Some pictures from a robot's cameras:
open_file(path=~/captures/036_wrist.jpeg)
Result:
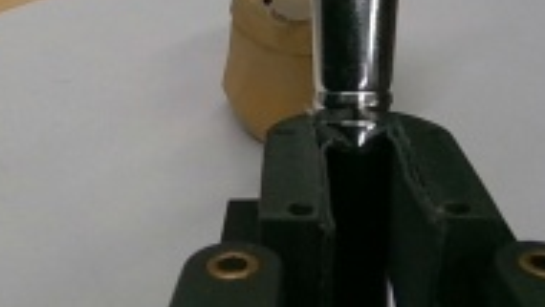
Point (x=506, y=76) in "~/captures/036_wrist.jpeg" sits 361 mm from the camera.
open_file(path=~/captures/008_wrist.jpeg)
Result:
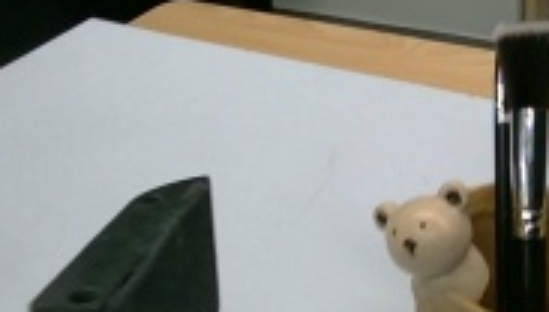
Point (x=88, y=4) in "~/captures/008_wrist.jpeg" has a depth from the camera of 1548 mm.
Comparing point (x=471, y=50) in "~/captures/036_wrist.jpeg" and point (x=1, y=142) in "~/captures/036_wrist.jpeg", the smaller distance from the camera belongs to point (x=1, y=142) in "~/captures/036_wrist.jpeg".
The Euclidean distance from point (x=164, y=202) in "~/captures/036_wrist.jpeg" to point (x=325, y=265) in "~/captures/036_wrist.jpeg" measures 226 mm.
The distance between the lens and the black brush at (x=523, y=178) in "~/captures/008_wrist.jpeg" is 210 mm.
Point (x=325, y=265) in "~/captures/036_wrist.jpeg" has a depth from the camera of 73 mm.
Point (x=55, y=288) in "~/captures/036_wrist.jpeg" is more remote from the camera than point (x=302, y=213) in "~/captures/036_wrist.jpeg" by 184 mm.
